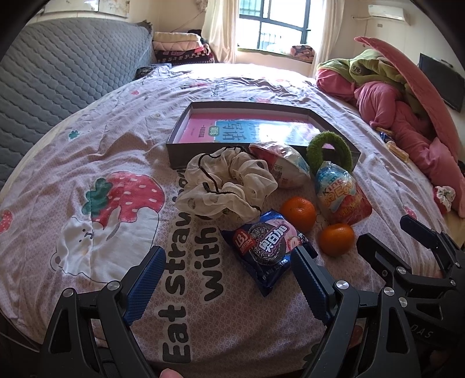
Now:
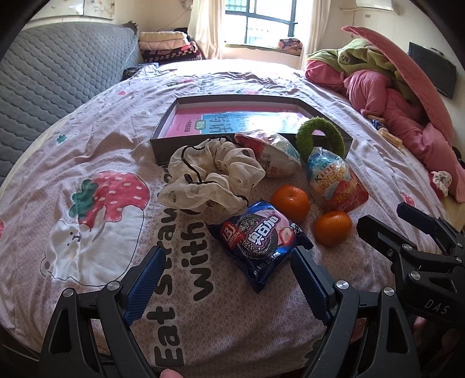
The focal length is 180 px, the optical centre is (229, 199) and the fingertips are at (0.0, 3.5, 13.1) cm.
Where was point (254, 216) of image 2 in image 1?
[265, 225]
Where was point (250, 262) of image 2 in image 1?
[259, 267]
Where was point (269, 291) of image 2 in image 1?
[275, 295]
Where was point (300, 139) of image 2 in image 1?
[311, 152]
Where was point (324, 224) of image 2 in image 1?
[329, 235]
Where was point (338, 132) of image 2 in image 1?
[347, 146]
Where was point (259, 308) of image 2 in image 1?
[265, 311]
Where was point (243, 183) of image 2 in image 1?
[257, 194]
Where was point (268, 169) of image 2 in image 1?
[279, 180]
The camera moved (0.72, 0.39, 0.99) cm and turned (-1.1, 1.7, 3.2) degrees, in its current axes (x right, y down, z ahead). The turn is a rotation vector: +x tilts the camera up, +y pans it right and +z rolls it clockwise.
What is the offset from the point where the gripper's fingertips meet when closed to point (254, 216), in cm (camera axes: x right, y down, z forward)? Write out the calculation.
In image 1: (265, 225)
Lens distortion: small
Corrected for the turn = (265, 225) rotated by (1.1, -1.7, -3.2) degrees = (261, 219)
Shift in x = 261 − 254 = 7 px, too small to triangulate
Depth by eye ≈ 14.5 cm
Right of the camera = (x − centre x) × depth ÷ focal length = (254 − 229) × 14.5 ÷ 180 = 2.0 cm
Down from the camera = (y − centre y) × depth ÷ focal length = (216 − 199) × 14.5 ÷ 180 = 1.4 cm
Offset = (right, down, depth) − fingertips = (2.0, 1.4, 14.5) − (0.0, 3.5, 13.1) = (2.0, -2.1, 1.4) cm
Between the fingers? no
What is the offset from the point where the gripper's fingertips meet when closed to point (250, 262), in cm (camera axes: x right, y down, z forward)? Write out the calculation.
In image 1: (259, 267)
Lens distortion: small
Corrected for the turn = (259, 267) rotated by (1.1, -1.7, -3.2) degrees = (257, 261)
Shift in x = 257 − 250 = 7 px, too small to triangulate
Depth by eye ≈ 11.8 cm
Right of the camera ≈ 1.4 cm
Down from the camera ≈ 4.3 cm
Offset = (right, down, depth) − fingertips = (1.4, 4.3, 11.8) − (0.0, 3.5, 13.1) = (1.4, 0.8, -1.3) cm
Between the fingers? yes
